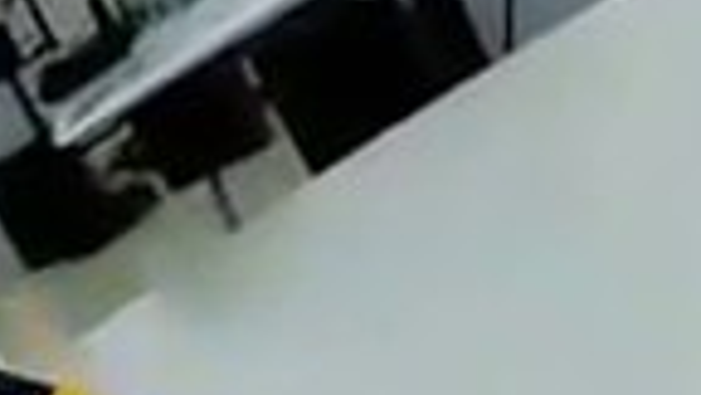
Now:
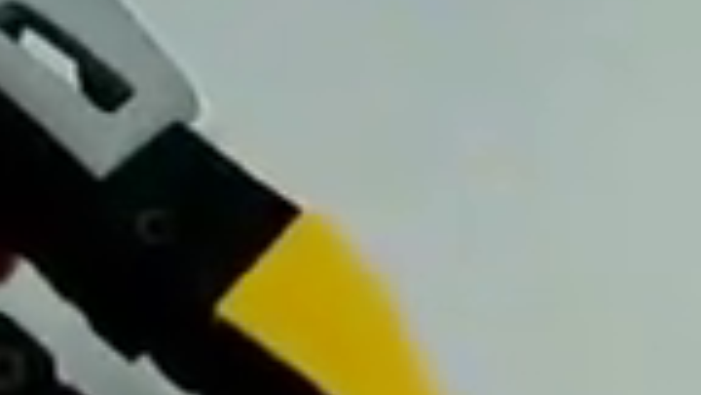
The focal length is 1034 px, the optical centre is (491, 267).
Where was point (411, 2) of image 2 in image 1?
[530, 342]
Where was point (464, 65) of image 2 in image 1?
out of view
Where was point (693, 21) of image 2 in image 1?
out of view
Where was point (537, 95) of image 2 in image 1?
out of view
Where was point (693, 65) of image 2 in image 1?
out of view
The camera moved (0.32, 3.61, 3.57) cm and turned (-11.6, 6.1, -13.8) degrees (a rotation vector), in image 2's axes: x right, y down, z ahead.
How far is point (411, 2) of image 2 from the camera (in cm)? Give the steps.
Match in image 1: (530, 342)
Lens distortion: too large to triangulate
Estimated depth ~ 31.7 cm
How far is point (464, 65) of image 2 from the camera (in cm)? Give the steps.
Match in image 1: out of view, so can't triangulate
Estimated depth ~ 27.8 cm
